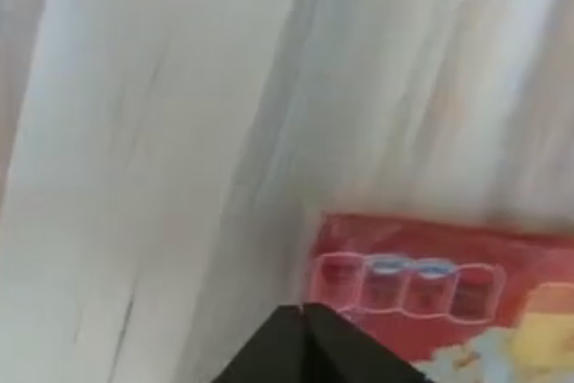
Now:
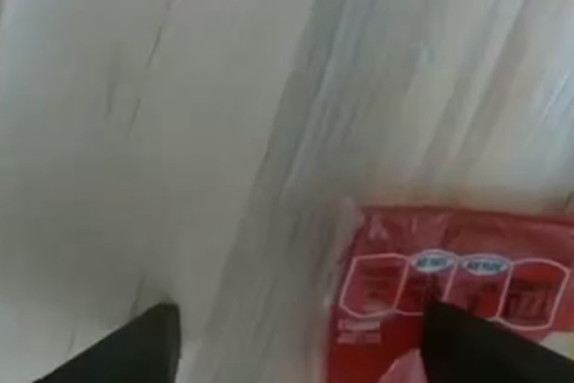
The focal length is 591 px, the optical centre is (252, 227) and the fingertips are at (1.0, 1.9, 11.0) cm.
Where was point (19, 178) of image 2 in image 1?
[39, 194]
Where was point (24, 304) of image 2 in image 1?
[39, 299]
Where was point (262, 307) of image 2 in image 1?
[241, 300]
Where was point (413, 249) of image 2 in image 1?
[370, 250]
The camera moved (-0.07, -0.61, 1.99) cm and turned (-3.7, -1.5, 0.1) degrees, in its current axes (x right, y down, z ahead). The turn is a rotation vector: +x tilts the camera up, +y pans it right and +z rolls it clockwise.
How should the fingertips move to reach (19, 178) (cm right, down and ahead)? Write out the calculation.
Match in image 1: (39, 194)
Lens distortion: small
Without the rotation = (39, 194) rotated by (3.7, 1.5, -0.1) degrees = (55, 156)
Disparity in x = 55 - 19 = 36 px
Pixels from centre = 55 - 252 = -197 px
Depth = (focal length · move right - pixels from centre · move ahead) / disparity = (591 · (-0.07) - (-197) · 1.99) / 36 = (-41.37 - (-392.03)) / 36 = 350.66 / 36 = 9.7 cm
Right of the camera = (x - centre x) · depth / focal length = (19 - 252) · 9.7 / 591 = -3.8 cm
Down from the camera = (y - centre y) · depth / focal length = (178 - 227) · 9.7 / 591 = -0.8 cm
Offset = (right, down, depth) - fingertips = (-3.8, -0.8, 9.7) - (1.0, 1.9, 11.0) = (-4.8, -2.7, -1.3) cm
Would closing now pinch that exact spot? no
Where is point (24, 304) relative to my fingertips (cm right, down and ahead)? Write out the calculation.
Match in image 1: (39, 299)
Lens distortion: small
Without the rotation = (39, 299) rotated by (3.7, 1.5, -0.1) degrees = (58, 260)
Disparity in y = 260 - 304 = -44 px
Pixels from centre = 260 - 227 = 33 px
Depth = (focal length · move down - pixels from centre · move ahead) / disparity = (591 · (-0.61) - 33 · 1.99) / (-44) = (-360.51 - 65.67) / (-44) = -426.18 / (-44) = 9.7 cm
Right of the camera = (x - centre x) · depth / focal length = (24 - 252) · 9.7 / 591 = -3.7 cm
Down from the camera = (y - centre y) · depth / focal length = (304 - 227) · 9.7 / 591 = 1.3 cm
Offset = (right, down, depth) - fingertips = (-3.7, 1.3, 9.7) - (1.0, 1.9, 11.0) = (-4.7, -0.6, -1.3) cm
Would closing now pinch that exact spot? maybe
